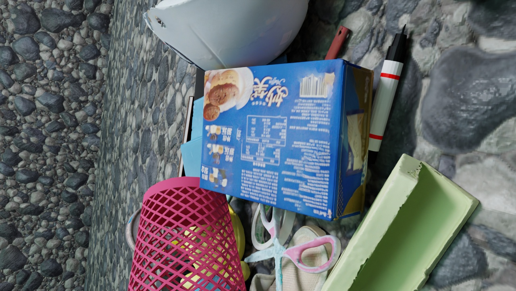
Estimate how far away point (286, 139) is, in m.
0.399
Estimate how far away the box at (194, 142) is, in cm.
57.4
